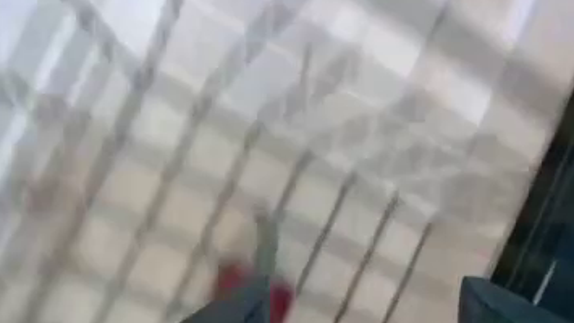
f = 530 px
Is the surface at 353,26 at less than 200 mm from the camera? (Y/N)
N
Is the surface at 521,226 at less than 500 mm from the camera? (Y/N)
Y
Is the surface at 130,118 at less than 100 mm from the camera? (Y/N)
N
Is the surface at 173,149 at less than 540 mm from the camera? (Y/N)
Y
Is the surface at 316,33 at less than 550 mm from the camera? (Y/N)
Y
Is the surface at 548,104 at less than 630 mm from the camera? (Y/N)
Y
